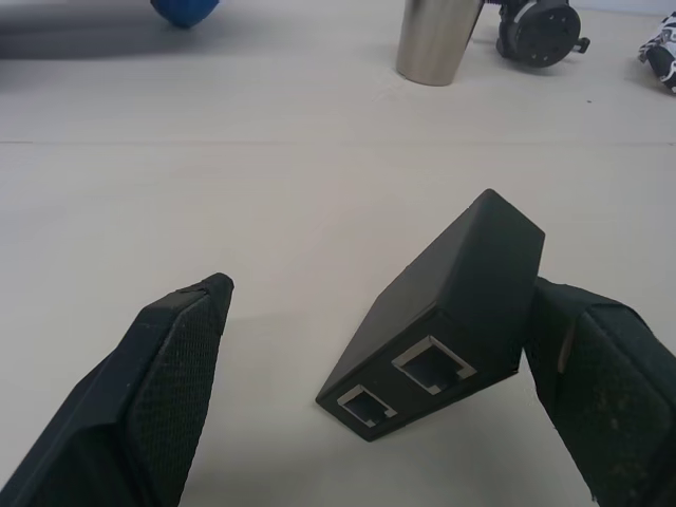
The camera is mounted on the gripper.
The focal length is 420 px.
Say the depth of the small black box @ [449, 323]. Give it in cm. 7.4 cm
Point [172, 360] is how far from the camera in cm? 6.7 cm
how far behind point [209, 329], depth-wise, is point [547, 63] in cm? 26.4 cm
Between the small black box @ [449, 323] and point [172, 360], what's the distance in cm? 4.7 cm
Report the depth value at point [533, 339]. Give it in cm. 9.0 cm
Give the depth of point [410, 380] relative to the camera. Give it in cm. 8.9 cm
